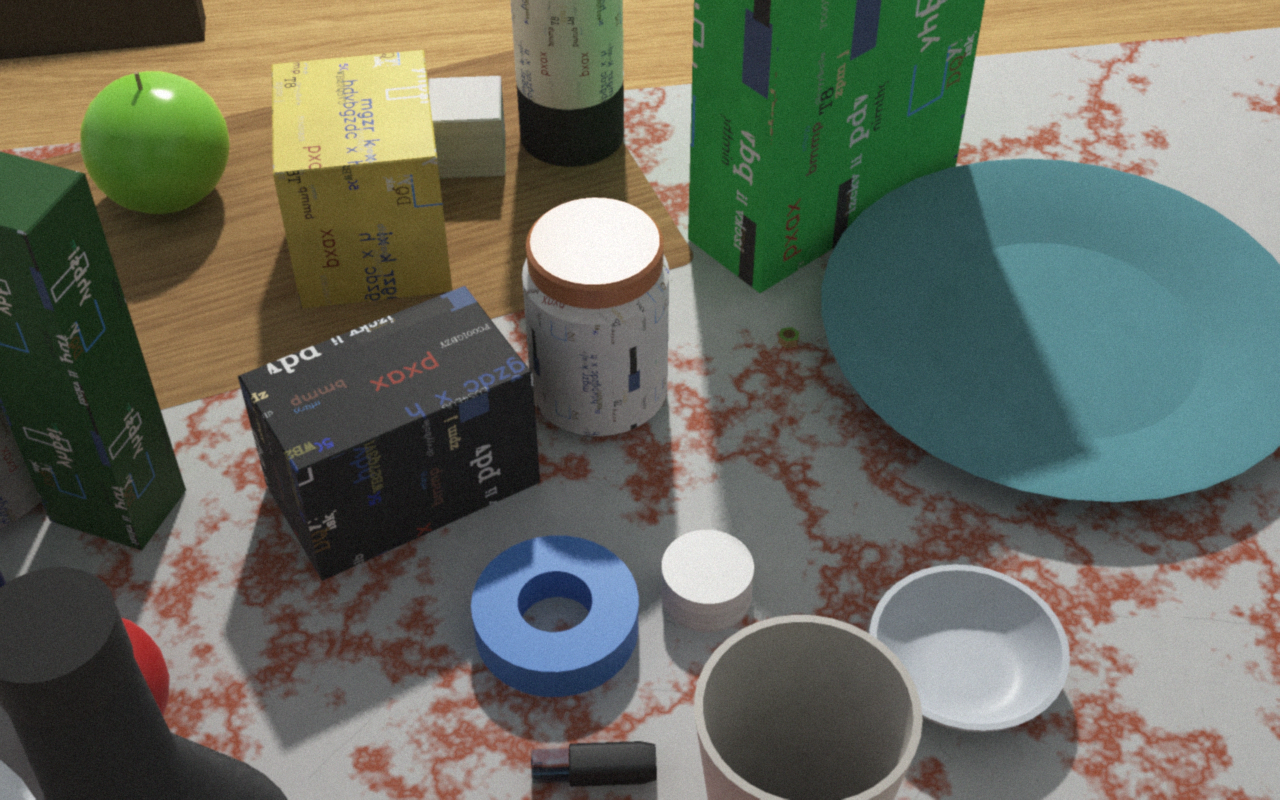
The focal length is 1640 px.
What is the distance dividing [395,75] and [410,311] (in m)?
0.159

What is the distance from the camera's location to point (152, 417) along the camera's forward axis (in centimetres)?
71.9

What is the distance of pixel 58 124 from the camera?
2.201 meters

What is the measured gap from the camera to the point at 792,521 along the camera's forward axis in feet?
2.468

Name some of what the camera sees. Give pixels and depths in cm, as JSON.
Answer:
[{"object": "plug", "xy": [596, 764], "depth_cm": 65.4}, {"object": "bowl", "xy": [974, 646], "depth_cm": 70.0}]

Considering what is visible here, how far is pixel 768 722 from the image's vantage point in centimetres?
61.7

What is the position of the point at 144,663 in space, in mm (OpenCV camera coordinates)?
(-195, 104, 647)

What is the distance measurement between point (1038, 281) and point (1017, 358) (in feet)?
0.194

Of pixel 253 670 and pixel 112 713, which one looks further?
pixel 253 670

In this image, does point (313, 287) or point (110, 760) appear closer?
point (110, 760)

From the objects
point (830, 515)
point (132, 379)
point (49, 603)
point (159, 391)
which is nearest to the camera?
point (49, 603)

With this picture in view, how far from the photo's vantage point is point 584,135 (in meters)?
0.911

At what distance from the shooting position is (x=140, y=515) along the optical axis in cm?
73.1

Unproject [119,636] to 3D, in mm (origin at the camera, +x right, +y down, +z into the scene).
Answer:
(-112, 51, 353)

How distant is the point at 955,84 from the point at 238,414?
0.406 metres

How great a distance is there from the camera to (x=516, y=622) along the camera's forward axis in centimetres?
69.1

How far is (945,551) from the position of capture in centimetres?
74.0

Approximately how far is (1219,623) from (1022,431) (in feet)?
0.420
